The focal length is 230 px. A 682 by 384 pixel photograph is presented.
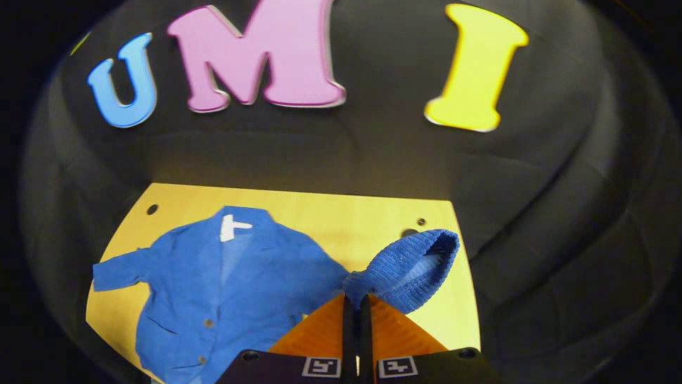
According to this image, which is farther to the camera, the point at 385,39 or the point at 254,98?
the point at 254,98

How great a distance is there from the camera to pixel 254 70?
1.156ft

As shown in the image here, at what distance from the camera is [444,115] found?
40.0 cm

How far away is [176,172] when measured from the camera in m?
0.64

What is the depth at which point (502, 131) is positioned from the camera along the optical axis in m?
0.40

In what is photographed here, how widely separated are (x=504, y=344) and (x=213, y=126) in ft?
4.14

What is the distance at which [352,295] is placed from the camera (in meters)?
0.13

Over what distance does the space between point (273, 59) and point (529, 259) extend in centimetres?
94.5

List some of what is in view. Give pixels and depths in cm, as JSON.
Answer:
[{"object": "yellow table", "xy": [350, 216], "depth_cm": 60.1}, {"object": "blue corduroy jacket", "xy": [228, 288], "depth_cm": 41.2}]

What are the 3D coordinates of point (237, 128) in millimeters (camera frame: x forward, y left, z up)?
(480, 247, 173)

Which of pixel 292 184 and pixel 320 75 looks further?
pixel 292 184

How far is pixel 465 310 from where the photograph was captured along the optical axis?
36.5cm

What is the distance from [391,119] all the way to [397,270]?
37.0 cm

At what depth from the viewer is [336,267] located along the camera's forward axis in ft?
1.54

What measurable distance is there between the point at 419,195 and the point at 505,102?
1.250 feet

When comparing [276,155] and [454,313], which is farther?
[276,155]

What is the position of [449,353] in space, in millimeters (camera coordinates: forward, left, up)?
(56, -40, -68)

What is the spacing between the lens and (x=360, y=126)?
454 mm
